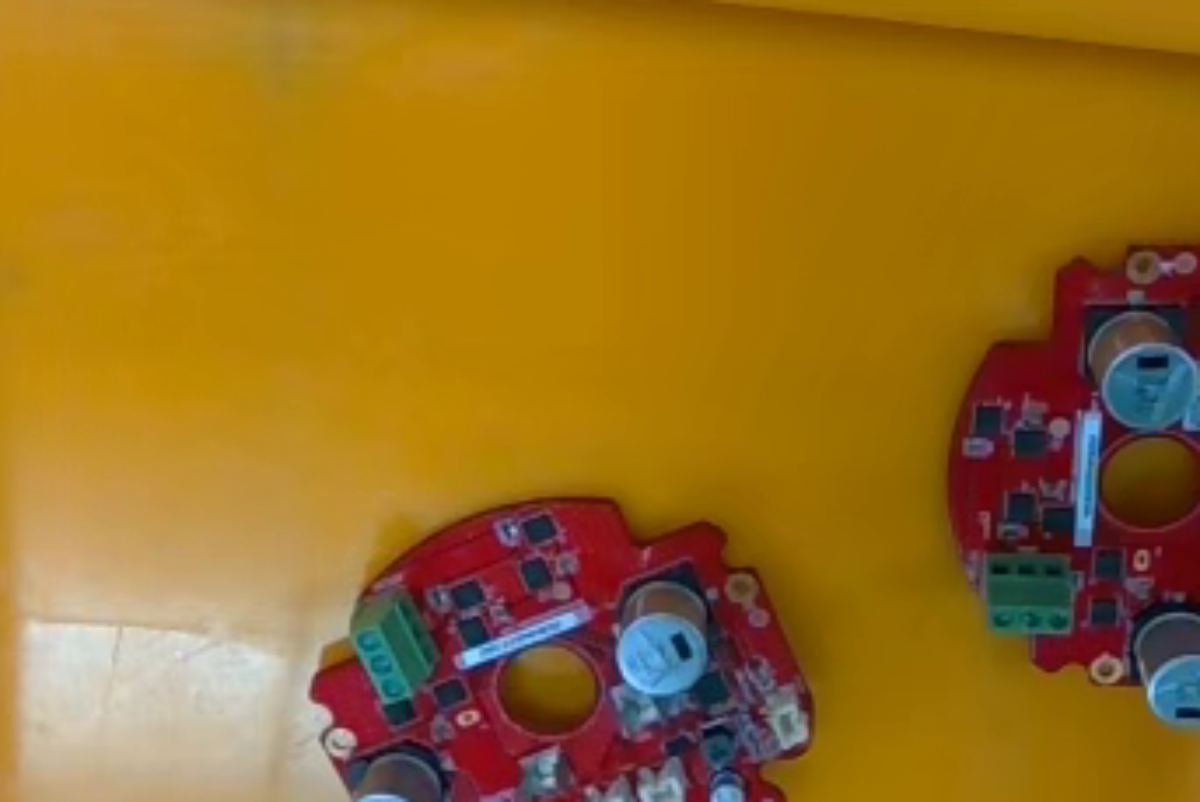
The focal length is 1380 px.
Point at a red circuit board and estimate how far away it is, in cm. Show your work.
Location: (491, 590)
Opposite edges: (441, 780), (772, 613)
Size in pixels = √((772 - 441)² + (780 - 613)²) = 371 px
Real size ≈ 7.3 cm
Depth = focal length · real size / size in pixels = 1380 · 7.3 / 371 = 27.2 cm
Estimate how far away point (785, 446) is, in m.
0.254
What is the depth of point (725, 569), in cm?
25.6
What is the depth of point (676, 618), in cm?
24.0
